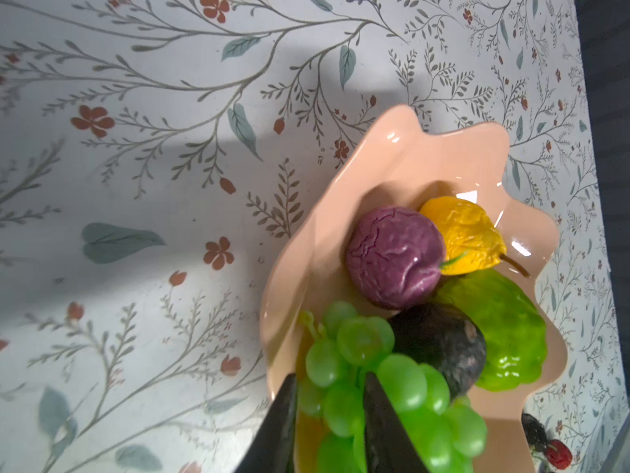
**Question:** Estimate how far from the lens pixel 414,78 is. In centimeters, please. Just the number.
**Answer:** 22.9

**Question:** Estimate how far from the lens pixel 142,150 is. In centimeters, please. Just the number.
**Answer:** 13.9

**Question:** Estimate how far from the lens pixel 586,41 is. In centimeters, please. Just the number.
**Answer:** 44.2

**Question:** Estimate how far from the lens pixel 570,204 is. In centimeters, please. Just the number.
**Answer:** 36.9

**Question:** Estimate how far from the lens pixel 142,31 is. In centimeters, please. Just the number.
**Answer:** 14.0

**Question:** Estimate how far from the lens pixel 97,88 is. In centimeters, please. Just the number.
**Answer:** 13.2

